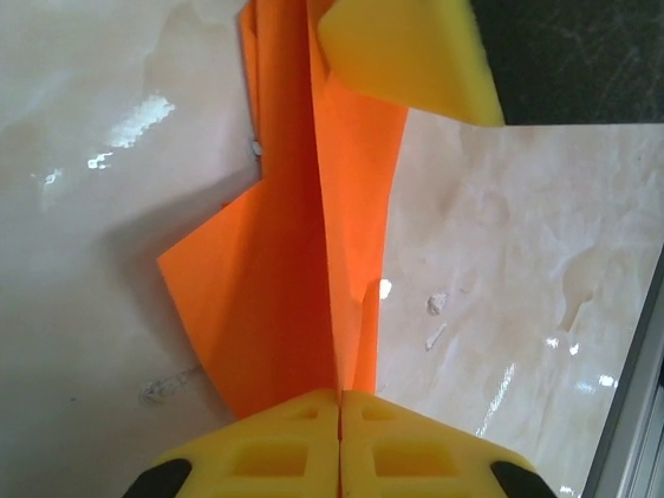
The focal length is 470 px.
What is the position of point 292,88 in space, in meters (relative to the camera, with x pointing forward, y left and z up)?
(0.102, 0.009, 0.035)

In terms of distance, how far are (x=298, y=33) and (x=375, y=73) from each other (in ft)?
0.07

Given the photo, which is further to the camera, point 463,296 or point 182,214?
point 463,296

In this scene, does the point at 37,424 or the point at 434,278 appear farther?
the point at 434,278

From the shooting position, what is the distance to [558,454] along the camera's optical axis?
0.643ft

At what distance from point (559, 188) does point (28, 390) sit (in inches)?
7.47

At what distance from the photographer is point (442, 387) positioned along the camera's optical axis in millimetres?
143

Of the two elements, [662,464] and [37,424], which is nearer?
[37,424]

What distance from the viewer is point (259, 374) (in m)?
0.10

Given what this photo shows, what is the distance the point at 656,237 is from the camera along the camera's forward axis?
27.3cm

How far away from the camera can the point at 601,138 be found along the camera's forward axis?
0.22 metres

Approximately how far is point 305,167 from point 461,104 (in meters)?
0.04

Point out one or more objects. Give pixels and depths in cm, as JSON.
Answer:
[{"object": "orange paper", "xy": [287, 263], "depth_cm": 10.3}, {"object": "aluminium rail", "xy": [659, 345], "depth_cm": 28.3}]

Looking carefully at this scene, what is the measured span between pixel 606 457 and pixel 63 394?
270mm

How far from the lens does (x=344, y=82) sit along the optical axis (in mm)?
106

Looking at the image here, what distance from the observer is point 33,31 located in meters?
0.07

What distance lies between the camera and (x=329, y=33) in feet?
0.32

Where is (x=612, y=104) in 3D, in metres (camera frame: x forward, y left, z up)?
(0.065, -0.040, 0.021)
